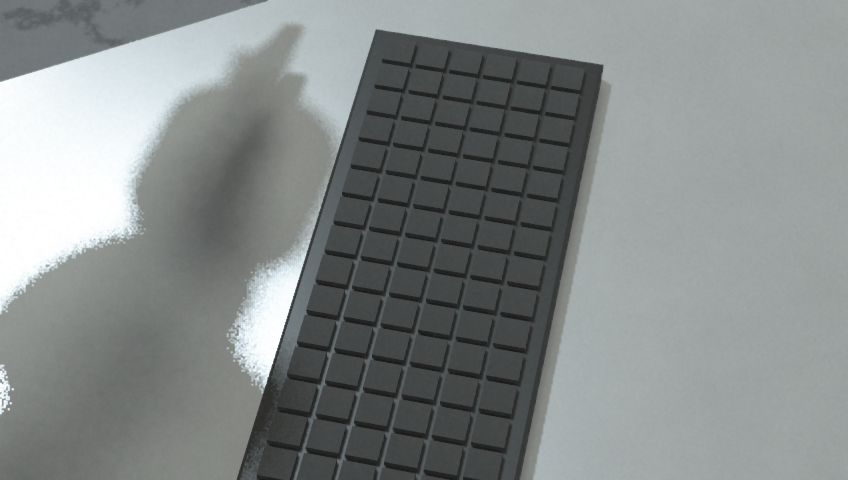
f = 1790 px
Point (x=779, y=211) to point (x=381, y=94), how far, in centimeters? Return JSON.
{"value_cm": 22.3}

Point (x=381, y=94) — depth, in centimeters? Return JSON.
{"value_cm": 97.7}

From the camera, how far is point (x=338, y=75), in centimeters? Return JSON.
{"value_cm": 100.8}

